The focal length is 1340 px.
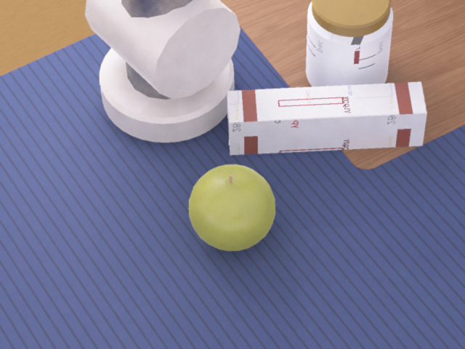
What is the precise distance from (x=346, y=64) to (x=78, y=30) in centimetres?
71.8

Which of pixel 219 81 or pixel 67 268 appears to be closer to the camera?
pixel 67 268

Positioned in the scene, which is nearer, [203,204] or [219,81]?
[203,204]

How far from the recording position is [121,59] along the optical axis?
4.229 feet

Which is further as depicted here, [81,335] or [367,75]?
[367,75]

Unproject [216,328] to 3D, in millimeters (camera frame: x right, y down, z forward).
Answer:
(-14, 131, 1138)

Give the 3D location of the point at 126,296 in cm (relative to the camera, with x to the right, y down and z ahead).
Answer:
(-9.2, 10.6, 116.1)

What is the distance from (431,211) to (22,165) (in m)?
0.38

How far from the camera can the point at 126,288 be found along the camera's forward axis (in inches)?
45.90

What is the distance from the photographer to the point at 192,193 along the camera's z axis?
45.81 inches

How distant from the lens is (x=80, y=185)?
1.24 metres

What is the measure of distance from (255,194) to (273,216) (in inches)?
1.28

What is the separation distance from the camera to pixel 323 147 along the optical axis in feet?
4.11

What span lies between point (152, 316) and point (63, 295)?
8.2cm

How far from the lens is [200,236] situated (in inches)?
45.98

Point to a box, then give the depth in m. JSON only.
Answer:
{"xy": [326, 118], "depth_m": 1.221}

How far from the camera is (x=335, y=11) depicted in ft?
4.02

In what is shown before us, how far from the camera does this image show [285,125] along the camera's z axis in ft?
4.02
